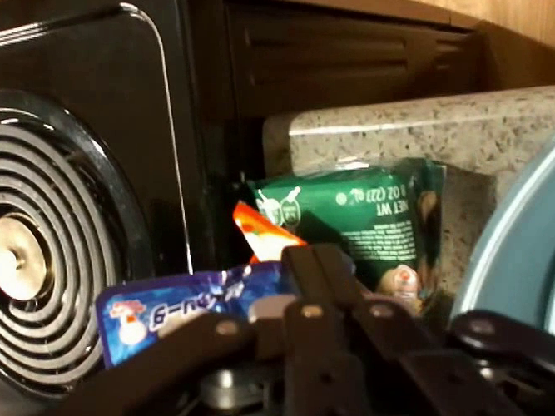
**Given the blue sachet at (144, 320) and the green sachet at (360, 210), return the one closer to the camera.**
the blue sachet

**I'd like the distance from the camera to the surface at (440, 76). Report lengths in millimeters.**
814 millimeters

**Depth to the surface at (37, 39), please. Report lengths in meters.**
0.369 meters

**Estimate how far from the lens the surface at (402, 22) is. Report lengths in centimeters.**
68.2 centimeters

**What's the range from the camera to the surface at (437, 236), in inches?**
12.0 inches

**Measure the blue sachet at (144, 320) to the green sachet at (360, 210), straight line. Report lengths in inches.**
6.2 inches

